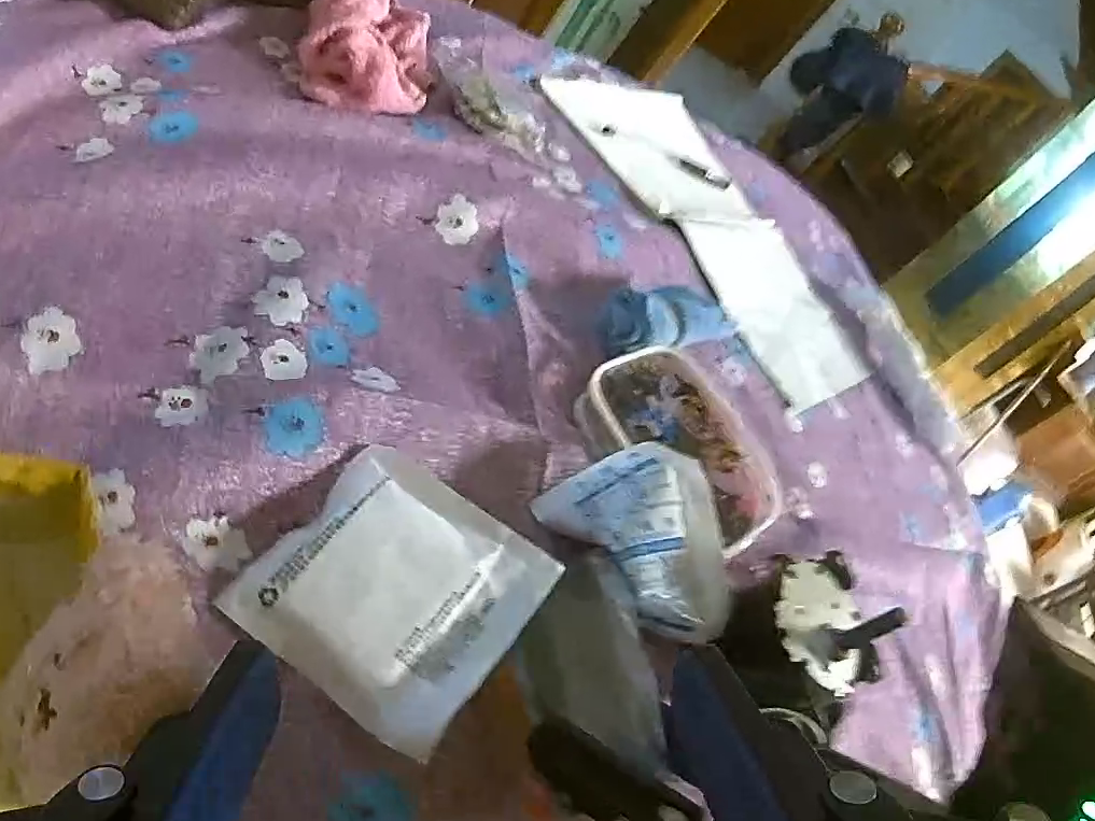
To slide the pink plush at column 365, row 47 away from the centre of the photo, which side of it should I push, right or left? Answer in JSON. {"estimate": "right"}
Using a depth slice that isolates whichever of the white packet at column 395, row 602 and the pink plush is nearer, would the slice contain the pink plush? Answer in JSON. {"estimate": "no"}
